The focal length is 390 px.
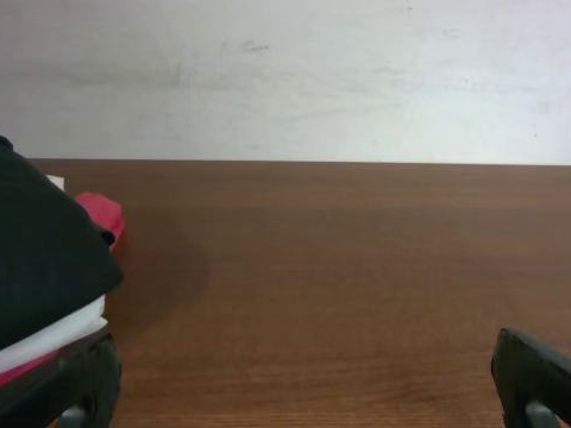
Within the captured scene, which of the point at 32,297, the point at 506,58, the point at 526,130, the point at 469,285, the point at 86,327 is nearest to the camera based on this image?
the point at 32,297

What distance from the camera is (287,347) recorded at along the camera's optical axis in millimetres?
305

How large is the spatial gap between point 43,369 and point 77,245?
8.57 inches

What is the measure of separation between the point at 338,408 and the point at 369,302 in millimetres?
110

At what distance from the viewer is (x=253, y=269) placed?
391 mm

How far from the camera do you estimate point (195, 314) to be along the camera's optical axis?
33.8cm

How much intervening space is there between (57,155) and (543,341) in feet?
2.273

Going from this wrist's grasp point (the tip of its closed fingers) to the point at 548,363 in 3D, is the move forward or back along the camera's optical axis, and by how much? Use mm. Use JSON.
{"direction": "back", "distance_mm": 24}

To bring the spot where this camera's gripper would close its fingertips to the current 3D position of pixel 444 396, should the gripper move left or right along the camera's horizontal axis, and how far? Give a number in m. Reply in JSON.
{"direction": "right", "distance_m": 0.108}

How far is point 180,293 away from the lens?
36.2cm

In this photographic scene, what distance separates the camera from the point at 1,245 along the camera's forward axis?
0.784 ft

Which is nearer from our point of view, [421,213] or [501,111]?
[421,213]

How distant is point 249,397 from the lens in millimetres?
268

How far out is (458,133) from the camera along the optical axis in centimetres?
60.1

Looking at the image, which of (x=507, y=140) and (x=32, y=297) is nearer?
(x=32, y=297)

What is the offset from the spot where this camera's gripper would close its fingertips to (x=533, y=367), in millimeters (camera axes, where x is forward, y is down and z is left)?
(-20, -2, -46)

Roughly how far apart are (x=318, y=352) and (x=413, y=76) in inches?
17.25

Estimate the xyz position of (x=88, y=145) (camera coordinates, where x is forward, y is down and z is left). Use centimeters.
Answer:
(62.5, -10.7, 30.9)

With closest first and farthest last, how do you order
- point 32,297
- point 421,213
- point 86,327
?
point 32,297
point 86,327
point 421,213

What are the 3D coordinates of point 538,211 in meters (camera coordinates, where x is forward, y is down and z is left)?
(0.493, -0.004, -0.338)

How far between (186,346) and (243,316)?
0.172 ft

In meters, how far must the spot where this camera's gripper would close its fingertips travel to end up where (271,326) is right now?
0.239

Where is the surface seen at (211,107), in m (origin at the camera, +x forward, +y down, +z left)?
(0.590, -0.160, 0.111)

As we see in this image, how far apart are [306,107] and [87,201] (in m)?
0.327

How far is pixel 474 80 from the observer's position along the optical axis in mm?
561

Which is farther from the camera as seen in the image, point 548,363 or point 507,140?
point 507,140

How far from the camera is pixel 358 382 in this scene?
27.8 cm
